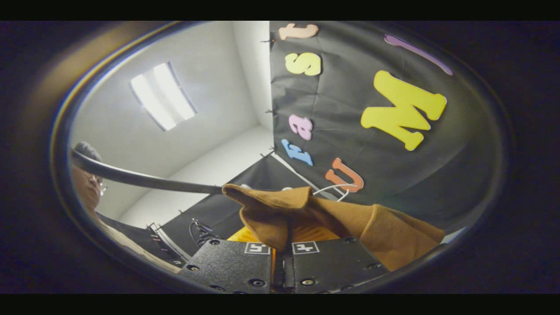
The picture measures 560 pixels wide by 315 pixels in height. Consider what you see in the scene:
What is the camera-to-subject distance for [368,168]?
23.39 inches

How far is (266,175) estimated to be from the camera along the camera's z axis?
143.6cm

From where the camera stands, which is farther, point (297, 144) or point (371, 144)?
point (297, 144)

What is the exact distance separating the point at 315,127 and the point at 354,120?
26.5 centimetres

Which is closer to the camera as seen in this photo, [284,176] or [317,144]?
[317,144]

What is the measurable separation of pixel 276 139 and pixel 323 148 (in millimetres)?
456

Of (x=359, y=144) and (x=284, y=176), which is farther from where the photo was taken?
(x=284, y=176)

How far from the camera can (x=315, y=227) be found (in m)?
0.097

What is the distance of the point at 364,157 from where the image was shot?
0.588 metres

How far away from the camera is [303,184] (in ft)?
3.531

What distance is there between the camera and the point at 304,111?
0.711 m

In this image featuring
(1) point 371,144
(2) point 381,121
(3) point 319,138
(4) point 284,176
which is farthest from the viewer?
(4) point 284,176

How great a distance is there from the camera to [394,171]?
0.467m

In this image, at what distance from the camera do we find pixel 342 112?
51.8cm

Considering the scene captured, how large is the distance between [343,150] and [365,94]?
0.390m

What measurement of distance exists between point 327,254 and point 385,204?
31.94 inches

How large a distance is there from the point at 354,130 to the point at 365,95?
0.717 ft

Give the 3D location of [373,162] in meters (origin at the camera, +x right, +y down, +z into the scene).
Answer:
(0.471, 0.015, 0.555)

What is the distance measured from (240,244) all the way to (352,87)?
56.5 cm

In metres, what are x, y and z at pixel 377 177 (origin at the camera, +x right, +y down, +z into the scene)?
(0.521, 0.106, 0.563)

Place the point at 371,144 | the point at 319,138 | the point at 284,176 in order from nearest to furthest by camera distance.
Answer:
1. the point at 371,144
2. the point at 319,138
3. the point at 284,176

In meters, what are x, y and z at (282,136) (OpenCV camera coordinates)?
(0.022, -0.186, 1.034)

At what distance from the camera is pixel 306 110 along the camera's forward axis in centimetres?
69.2
